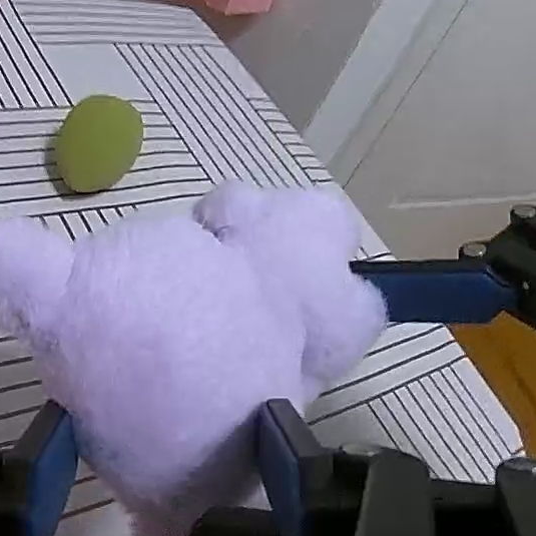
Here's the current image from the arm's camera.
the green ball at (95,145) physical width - 3.8 centimeters.
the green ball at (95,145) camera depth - 34.7 centimeters.
